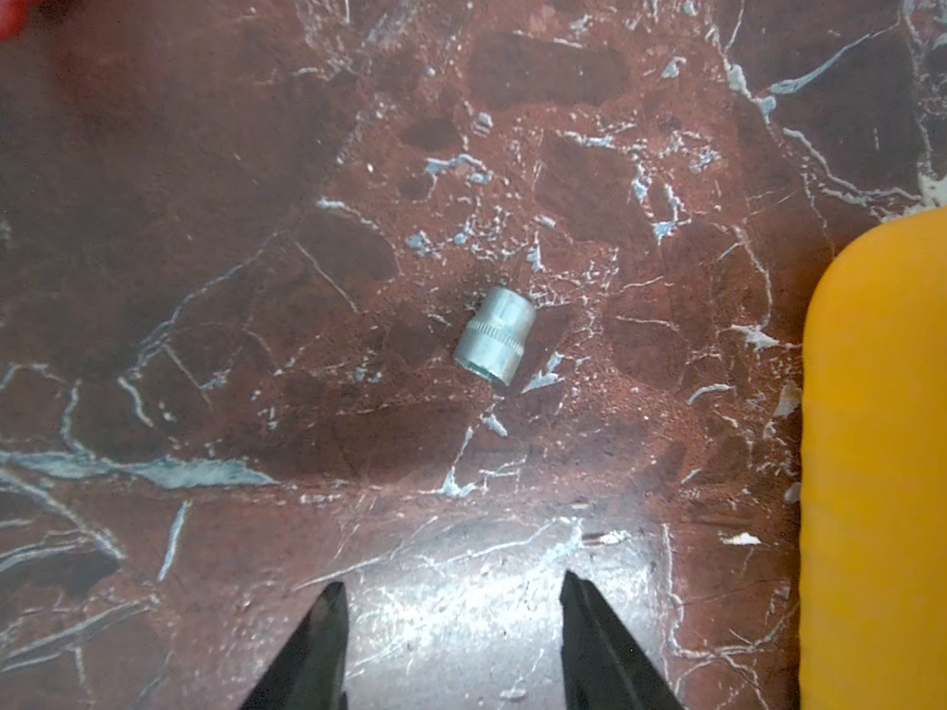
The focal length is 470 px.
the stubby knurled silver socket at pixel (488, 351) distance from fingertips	58mm
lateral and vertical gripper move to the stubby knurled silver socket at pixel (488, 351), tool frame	right 9mm / up 26mm
